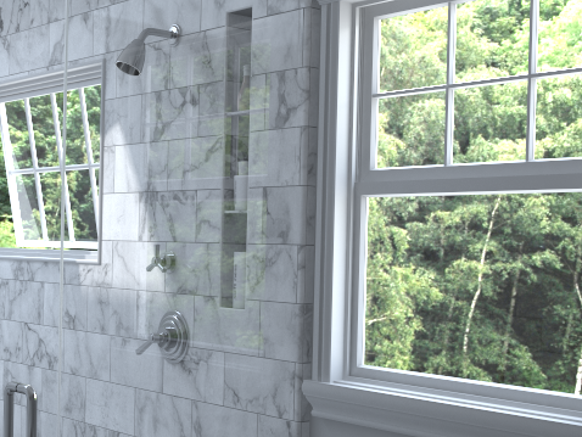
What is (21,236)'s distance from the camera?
656 centimetres

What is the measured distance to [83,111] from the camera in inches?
262

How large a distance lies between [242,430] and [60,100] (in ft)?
8.20

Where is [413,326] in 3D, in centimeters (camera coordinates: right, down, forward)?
(168, 149, 1477)

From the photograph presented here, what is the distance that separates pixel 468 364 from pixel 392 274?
64.4 inches

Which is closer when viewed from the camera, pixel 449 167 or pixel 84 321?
pixel 449 167

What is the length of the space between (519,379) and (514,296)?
110cm

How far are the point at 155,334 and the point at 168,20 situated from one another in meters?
2.19

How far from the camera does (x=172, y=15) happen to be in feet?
22.3

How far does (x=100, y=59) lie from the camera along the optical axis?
6687mm

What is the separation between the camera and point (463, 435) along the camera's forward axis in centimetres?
251

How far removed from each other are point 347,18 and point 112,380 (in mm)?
3227

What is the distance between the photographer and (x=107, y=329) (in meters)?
5.77

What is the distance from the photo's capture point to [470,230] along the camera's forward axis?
14788 mm

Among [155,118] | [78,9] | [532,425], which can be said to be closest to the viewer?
[532,425]

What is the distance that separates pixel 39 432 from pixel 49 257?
104cm

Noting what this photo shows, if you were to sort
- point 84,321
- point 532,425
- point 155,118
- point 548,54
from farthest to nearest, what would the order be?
point 548,54 > point 155,118 > point 84,321 > point 532,425

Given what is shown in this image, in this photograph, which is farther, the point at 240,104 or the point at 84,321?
the point at 240,104

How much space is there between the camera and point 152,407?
552cm

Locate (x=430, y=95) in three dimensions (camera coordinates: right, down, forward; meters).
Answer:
(1.99, -1.75, 15.52)

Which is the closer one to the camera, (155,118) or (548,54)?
(155,118)

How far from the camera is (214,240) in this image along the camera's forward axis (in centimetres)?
603

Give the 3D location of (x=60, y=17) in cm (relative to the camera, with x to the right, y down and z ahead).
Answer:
(-146, -127, 691)
